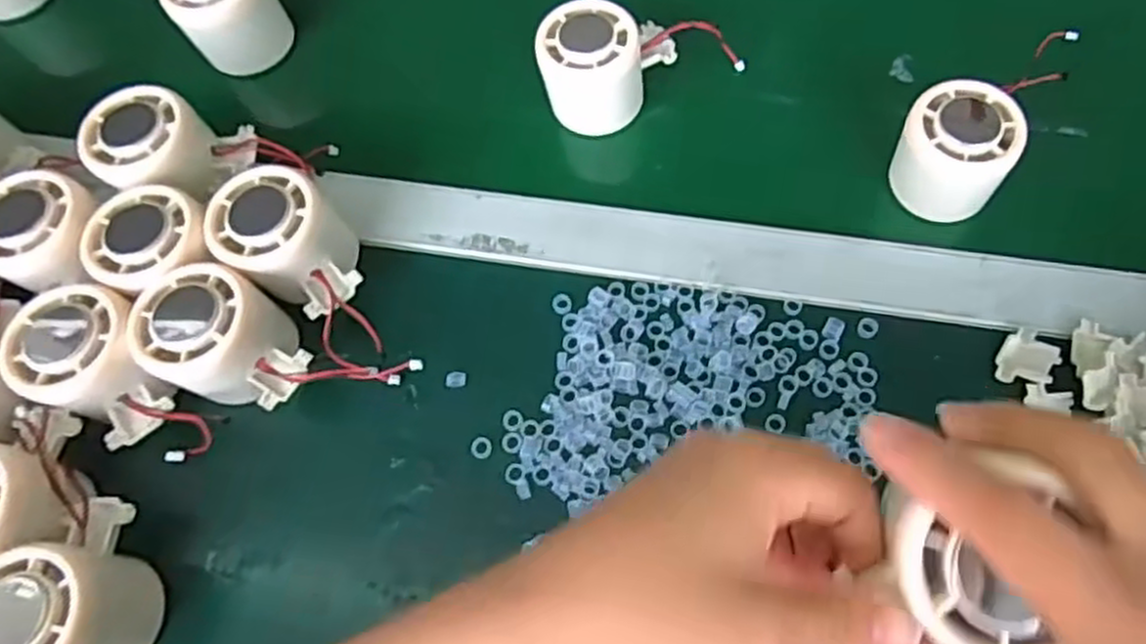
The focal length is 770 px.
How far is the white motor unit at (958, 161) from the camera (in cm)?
40.1
